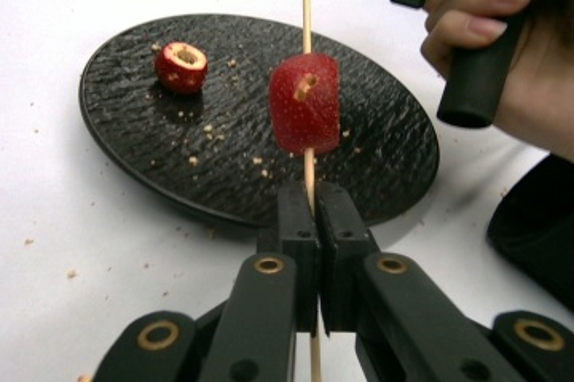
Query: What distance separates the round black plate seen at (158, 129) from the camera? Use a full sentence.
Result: In this image, the depth of the round black plate seen at (158, 129) is roughly 17.7 centimetres.
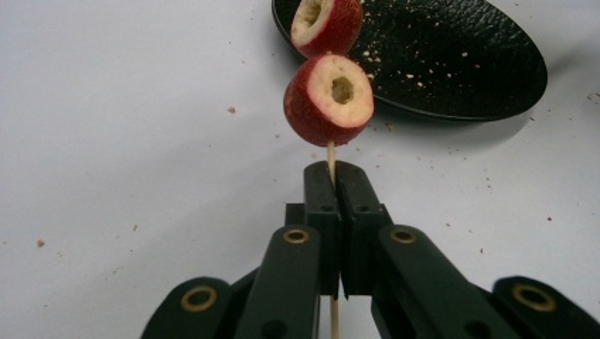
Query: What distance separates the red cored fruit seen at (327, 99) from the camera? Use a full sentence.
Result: In this image, the depth of the red cored fruit seen at (327, 99) is roughly 8.4 centimetres.
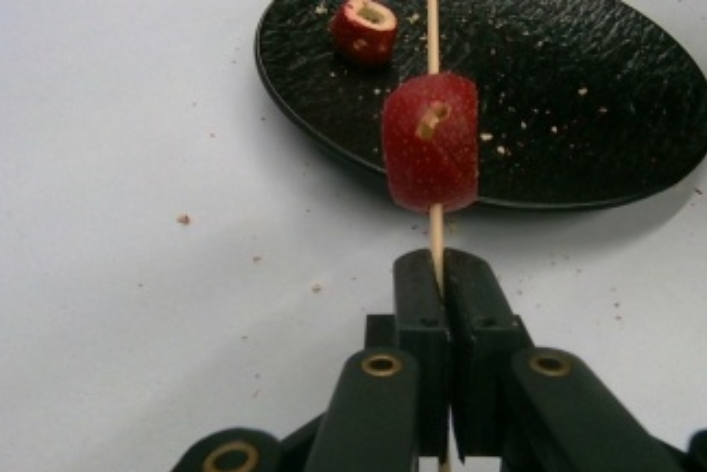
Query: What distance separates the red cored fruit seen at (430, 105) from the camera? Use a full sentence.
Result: In this image, the depth of the red cored fruit seen at (430, 105) is roughly 8.5 centimetres.
